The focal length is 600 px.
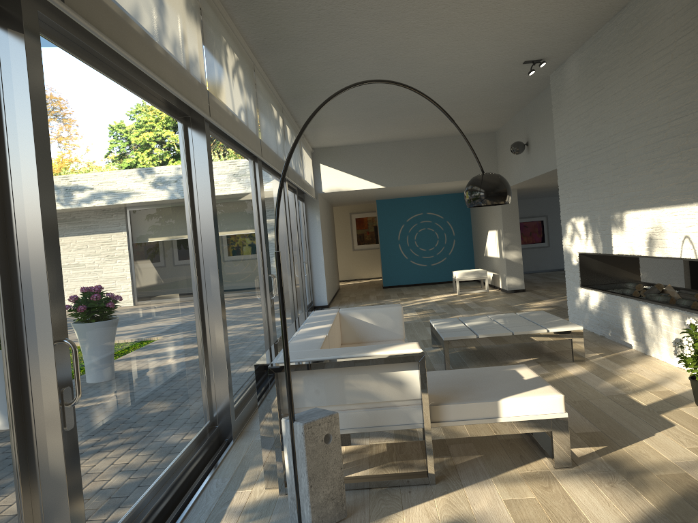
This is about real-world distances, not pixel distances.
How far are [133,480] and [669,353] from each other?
4.24m

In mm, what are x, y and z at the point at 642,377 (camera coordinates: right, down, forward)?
(2238, 946, 4610)

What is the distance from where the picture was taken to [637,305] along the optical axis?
546 cm

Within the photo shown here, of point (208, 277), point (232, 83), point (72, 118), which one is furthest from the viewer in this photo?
point (232, 83)

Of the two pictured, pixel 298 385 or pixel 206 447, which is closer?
pixel 298 385

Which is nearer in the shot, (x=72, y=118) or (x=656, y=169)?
(x=72, y=118)

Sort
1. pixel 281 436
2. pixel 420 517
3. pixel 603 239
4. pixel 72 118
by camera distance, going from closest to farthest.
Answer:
pixel 72 118 < pixel 420 517 < pixel 281 436 < pixel 603 239

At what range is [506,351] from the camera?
6.05 m

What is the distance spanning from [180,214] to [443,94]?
5.24 meters

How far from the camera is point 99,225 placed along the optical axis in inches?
99.0

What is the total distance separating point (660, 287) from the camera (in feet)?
18.5

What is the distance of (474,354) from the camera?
6014mm

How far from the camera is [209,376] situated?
389cm

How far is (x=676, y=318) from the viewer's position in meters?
4.78

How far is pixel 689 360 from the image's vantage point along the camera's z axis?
375 centimetres

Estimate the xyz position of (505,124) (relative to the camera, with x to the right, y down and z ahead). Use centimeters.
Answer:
(273, -225, 1053)

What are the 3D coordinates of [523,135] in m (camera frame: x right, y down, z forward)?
(2.72, -1.84, 9.40)

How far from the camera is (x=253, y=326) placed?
16.6 feet

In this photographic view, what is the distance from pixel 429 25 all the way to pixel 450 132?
19.0 feet

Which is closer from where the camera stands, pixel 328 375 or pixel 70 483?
pixel 70 483

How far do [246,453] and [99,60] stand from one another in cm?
233

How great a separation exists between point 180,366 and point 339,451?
3.88 ft

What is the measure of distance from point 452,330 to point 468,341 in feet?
1.23
